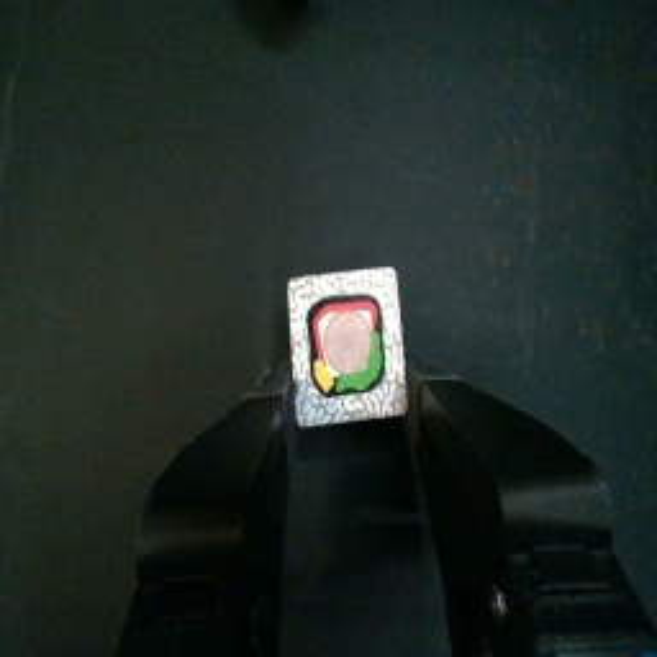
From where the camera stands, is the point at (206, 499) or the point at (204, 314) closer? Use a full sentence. Out of the point at (206, 499) and the point at (204, 314), closest to the camera is the point at (206, 499).
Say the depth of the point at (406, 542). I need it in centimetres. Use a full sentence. In this image, the depth of the point at (406, 542) is roughly 14.2 cm.
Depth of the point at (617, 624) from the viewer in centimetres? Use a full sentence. The depth of the point at (617, 624) is 6.3 cm.
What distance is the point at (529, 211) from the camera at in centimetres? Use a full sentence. Seen from the camera, the point at (529, 211) lies at a depth of 15.8 cm.
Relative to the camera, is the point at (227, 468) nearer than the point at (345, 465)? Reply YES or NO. YES.
